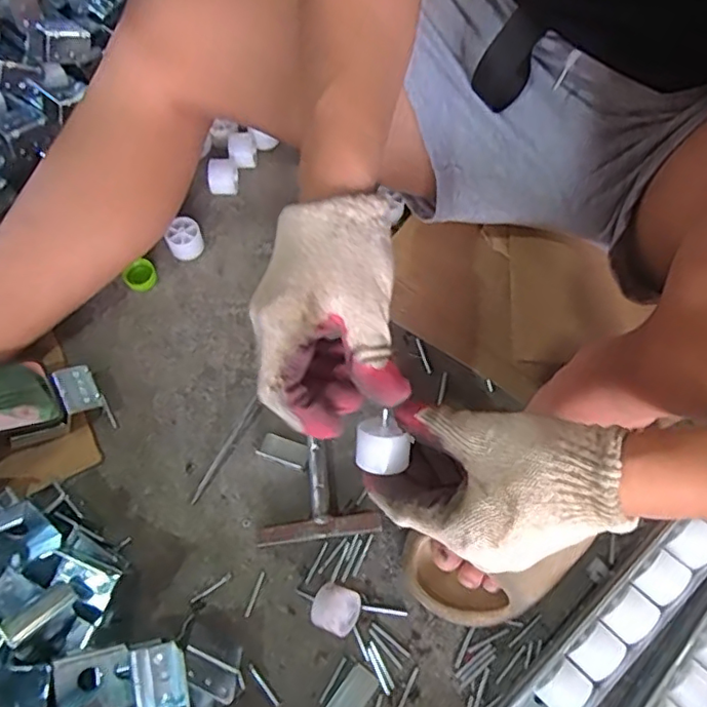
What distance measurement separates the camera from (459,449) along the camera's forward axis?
333 millimetres

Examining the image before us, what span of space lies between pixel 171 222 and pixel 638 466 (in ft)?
1.56

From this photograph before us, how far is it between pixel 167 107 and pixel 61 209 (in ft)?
0.41

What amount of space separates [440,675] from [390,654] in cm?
4.3

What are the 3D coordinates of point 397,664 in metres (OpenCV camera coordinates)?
(0.035, 0.250, 0.454)

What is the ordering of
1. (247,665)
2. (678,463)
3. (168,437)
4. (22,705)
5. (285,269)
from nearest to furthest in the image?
1. (678,463)
2. (285,269)
3. (22,705)
4. (247,665)
5. (168,437)

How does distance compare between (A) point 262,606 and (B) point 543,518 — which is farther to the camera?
(A) point 262,606

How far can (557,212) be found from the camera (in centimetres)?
48.9

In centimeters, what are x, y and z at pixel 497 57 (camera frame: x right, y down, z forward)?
(10.1, -20.6, 43.2)

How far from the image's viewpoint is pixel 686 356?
11.97 inches

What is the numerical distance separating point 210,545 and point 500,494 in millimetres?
293

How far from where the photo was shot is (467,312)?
1.892 feet

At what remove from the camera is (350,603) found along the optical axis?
0.45 m

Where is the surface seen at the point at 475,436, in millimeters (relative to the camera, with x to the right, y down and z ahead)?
(68, 47, 325)

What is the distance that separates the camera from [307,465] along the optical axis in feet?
1.68

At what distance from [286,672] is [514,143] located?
455 mm

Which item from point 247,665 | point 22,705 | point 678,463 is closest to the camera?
point 678,463

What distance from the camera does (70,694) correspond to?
0.40m

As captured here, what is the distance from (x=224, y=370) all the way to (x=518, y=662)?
35.9cm

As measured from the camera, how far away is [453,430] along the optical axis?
0.34 metres

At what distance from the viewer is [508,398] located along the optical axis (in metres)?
0.55

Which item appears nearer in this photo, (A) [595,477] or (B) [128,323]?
(A) [595,477]
